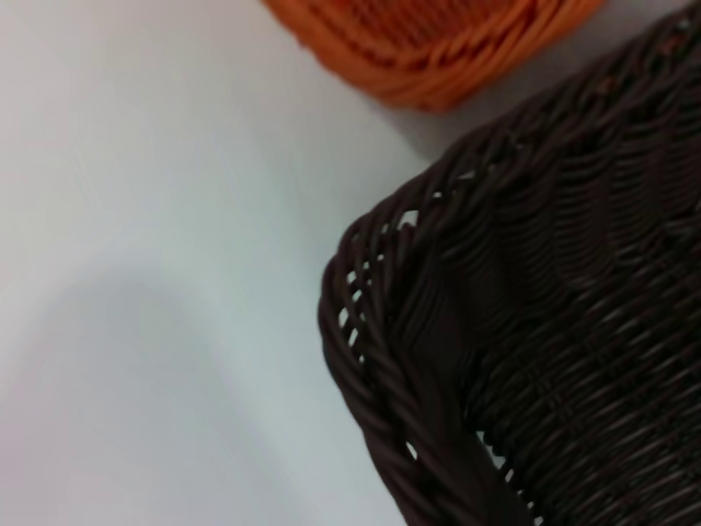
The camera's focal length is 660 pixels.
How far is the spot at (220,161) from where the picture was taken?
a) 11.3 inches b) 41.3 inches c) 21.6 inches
a
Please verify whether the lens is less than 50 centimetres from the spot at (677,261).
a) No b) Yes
b
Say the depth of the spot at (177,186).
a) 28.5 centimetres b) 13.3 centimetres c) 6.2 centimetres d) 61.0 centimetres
a
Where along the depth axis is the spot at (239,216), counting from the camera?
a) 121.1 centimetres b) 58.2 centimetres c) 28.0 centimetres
c
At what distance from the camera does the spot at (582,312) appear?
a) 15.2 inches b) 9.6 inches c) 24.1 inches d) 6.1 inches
b
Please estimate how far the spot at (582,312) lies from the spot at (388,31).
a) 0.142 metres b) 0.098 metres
a
